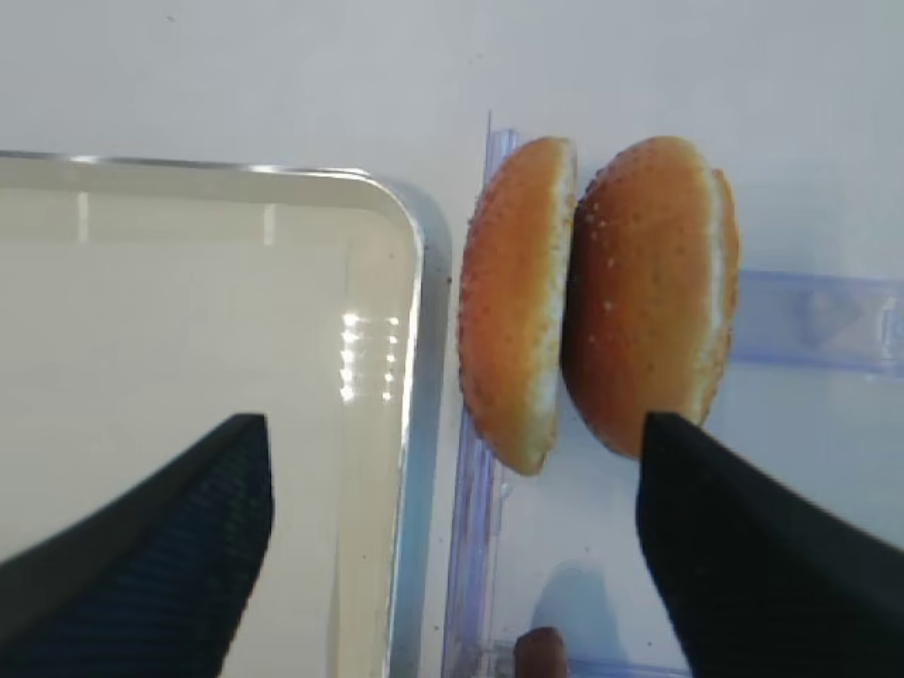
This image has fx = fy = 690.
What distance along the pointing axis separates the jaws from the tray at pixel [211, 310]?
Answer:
approx. 152 millimeters
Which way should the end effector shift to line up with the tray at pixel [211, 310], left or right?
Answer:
left
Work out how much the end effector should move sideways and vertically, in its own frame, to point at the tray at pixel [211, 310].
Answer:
left: 96 millimeters; down: 30 millimeters
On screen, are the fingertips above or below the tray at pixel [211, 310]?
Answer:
below
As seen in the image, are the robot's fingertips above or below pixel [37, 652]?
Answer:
above
